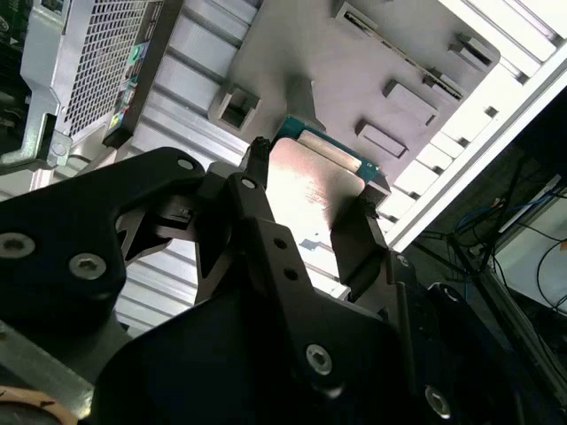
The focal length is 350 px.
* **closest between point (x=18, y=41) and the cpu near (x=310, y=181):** The cpu near (x=310, y=181)
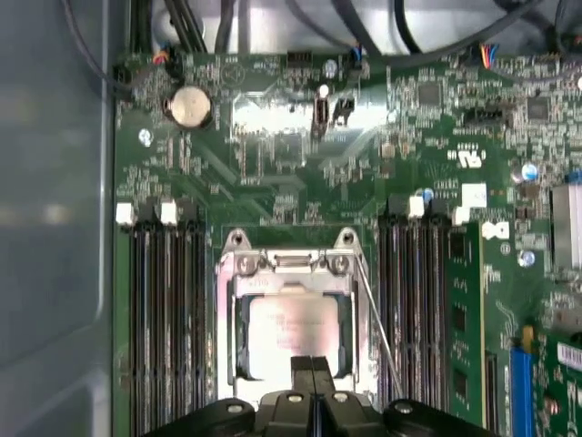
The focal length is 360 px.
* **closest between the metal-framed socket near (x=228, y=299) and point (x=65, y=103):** Point (x=65, y=103)
